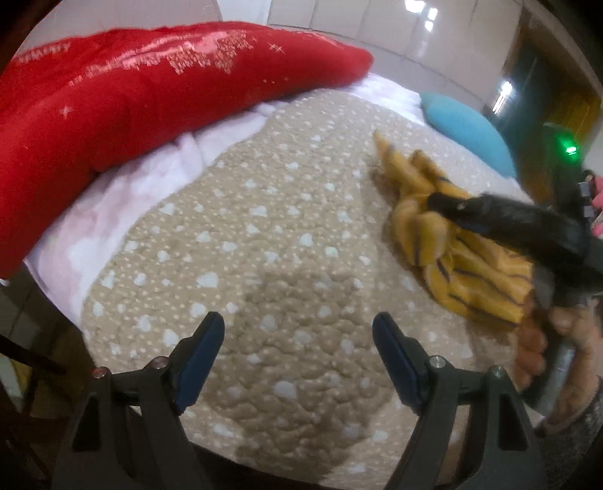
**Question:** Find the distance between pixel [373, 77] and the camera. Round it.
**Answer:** Looks like 0.92 metres.

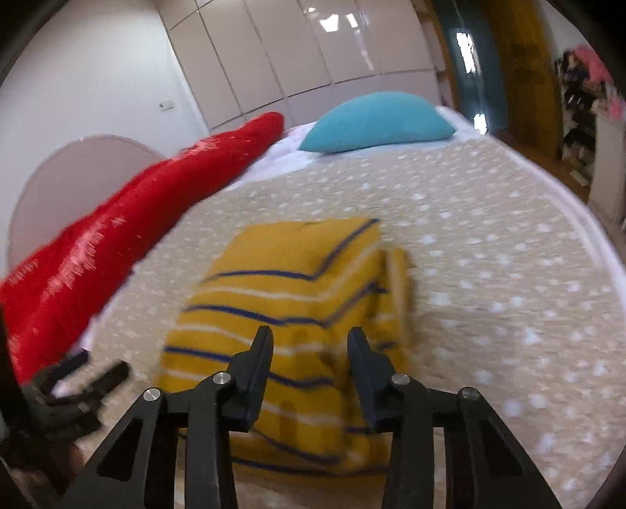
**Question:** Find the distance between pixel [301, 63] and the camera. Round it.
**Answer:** Looks like 1.42 metres.

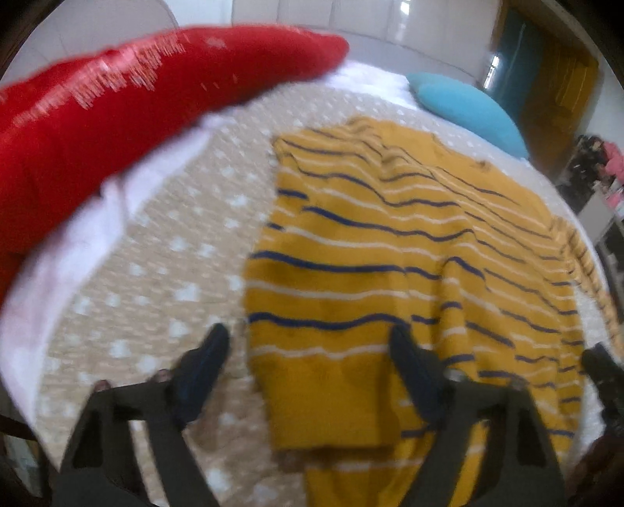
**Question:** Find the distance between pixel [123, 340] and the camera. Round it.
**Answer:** Looks like 0.11 metres.

